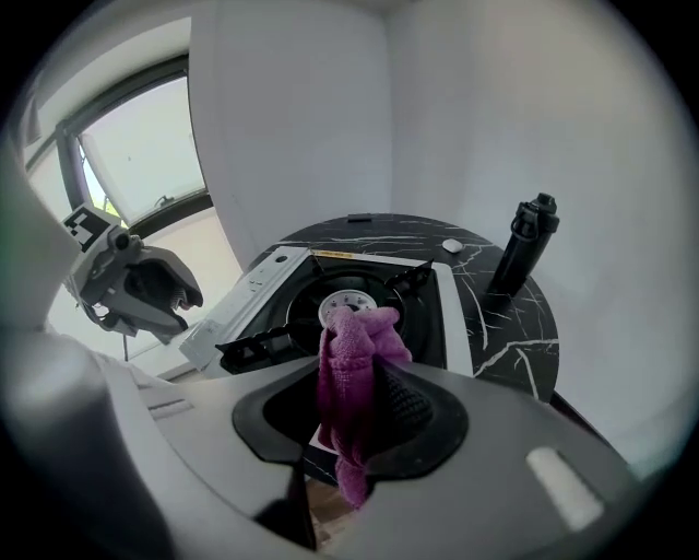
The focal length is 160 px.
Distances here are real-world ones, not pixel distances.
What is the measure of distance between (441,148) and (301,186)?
29.03 inches

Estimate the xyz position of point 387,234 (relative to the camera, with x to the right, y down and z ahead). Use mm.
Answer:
(120, -139, 529)

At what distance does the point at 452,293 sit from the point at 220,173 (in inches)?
34.24

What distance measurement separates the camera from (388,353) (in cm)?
10.3

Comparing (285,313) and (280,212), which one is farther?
(280,212)

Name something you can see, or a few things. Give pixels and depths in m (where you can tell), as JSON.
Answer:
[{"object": "cloth", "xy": [353, 373], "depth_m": 0.083}, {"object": "stove", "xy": [261, 296], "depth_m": 0.210}, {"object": "black bottle", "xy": [525, 246]}]

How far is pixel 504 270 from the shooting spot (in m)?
0.29

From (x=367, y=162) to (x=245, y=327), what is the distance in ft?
3.41

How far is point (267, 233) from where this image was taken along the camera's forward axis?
763 millimetres

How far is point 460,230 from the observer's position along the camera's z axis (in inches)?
21.45

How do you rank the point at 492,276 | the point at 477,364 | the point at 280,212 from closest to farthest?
the point at 477,364 < the point at 492,276 < the point at 280,212

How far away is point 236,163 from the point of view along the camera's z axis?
0.53 meters

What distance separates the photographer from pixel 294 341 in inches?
6.12

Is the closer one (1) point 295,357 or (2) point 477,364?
(1) point 295,357

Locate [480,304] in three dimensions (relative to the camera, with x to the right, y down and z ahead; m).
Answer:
(0.255, 0.055, 0.276)

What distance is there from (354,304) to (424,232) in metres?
0.46

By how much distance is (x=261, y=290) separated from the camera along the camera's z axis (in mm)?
221

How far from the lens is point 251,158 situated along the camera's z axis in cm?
55.2
